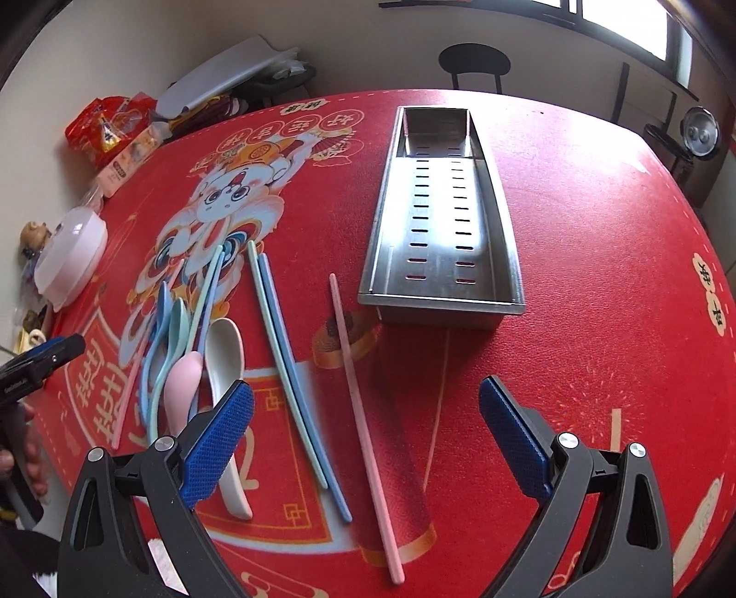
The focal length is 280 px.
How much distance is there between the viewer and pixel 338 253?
238mm

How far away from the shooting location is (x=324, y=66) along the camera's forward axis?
893 millimetres

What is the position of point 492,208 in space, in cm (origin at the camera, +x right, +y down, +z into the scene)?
(10.4, -7.9, 20.1)

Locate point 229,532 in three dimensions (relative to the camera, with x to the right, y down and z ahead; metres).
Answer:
(-0.096, 0.162, 0.139)

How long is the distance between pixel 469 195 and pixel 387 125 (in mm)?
191

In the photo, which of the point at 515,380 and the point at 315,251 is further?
the point at 315,251

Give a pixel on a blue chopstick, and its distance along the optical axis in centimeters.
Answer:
(292, 364), 19.1 centimeters

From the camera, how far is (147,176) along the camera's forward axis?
493 millimetres

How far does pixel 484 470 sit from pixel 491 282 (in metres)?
0.132

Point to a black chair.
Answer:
[474, 65]

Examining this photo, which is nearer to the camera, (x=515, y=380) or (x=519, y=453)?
(x=519, y=453)

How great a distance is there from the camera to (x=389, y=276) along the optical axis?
0.215m

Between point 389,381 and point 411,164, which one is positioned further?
point 411,164

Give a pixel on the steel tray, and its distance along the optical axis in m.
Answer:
(442, 216), 0.238 m

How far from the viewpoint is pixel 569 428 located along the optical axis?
0.136 metres

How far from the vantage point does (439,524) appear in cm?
12.8

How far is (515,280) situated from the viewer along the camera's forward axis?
151 mm

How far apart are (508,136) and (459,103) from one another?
0.431 feet

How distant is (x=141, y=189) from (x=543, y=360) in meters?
0.757
